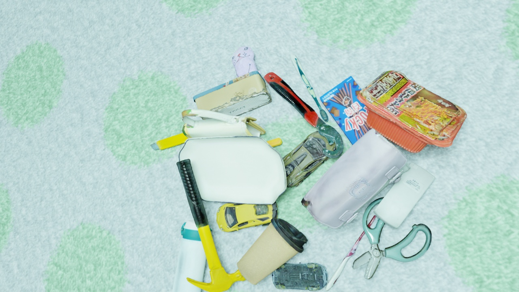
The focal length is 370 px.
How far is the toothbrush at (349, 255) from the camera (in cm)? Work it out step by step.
Edge pixels: (376, 215), (326, 290)
Actual size across the line of sight ~ 18.5 cm
Apparent size = sqrt((376 - 326)**2 + (290 - 215)**2) = 90 px
Distance = focal length * actual size / apparent size = 370 * 18.5 / 90 = 76.1 cm
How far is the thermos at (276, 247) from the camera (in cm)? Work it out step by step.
Edge pixels: (293, 226), (249, 282)
Actual size across the line of sight ~ 15.0 cm
Apparent size = sqrt((293 - 249)**2 + (282 - 226)**2) = 71 px
Distance = focal length * actual size / apparent size = 370 * 15.0 / 71 = 78.2 cm
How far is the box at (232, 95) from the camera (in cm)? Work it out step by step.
Edge pixels: (197, 108), (265, 81)
Actual size across the line of sight ~ 17.2 cm
Apparent size = sqrt((265 - 197)**2 + (108 - 81)**2) = 73 px
Distance = focal length * actual size / apparent size = 370 * 17.2 / 73 = 87.2 cm
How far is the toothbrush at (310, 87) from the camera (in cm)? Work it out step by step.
Edge pixels: (294, 56), (327, 121)
Actual size across the line of sight ~ 17.0 cm
Apparent size = sqrt((327 - 294)**2 + (121 - 56)**2) = 73 px
Distance = focal length * actual size / apparent size = 370 * 17.0 / 73 = 86.2 cm
